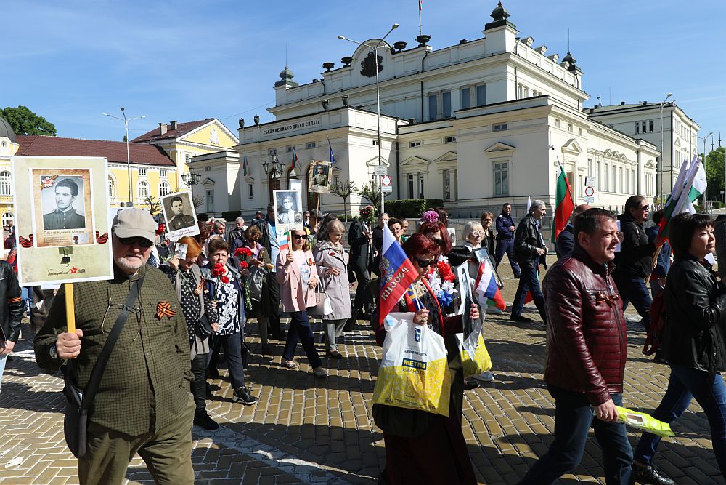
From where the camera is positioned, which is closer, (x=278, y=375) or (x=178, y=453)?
(x=178, y=453)

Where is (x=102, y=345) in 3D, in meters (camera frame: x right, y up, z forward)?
(-1.36, -0.53, 2.59)

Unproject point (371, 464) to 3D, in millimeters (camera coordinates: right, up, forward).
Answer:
(69, -1836, 4109)

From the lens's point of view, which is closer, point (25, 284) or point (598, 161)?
point (25, 284)

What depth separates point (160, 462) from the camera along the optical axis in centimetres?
284

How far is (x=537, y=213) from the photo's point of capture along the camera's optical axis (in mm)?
8859

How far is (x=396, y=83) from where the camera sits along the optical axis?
152 feet

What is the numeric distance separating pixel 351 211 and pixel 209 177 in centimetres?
1986

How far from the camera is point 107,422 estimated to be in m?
2.60

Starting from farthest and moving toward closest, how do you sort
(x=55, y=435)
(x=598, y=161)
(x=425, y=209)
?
(x=598, y=161), (x=425, y=209), (x=55, y=435)

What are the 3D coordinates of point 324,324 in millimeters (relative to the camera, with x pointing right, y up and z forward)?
(-560, -1206, 7285)

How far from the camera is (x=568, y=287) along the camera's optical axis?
2922 mm

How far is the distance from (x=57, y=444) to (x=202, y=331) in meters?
1.69

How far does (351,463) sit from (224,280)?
7.86 ft

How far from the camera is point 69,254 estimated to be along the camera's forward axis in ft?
7.98

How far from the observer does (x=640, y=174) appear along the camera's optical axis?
52.5 metres

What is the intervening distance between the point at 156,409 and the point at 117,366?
1.04 ft

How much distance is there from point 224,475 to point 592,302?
310 cm

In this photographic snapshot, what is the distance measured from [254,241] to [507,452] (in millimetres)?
5260

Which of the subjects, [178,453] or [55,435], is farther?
[55,435]

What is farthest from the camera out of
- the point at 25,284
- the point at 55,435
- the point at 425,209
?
the point at 425,209

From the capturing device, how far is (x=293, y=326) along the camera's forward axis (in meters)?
6.59

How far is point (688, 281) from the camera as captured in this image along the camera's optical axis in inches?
130
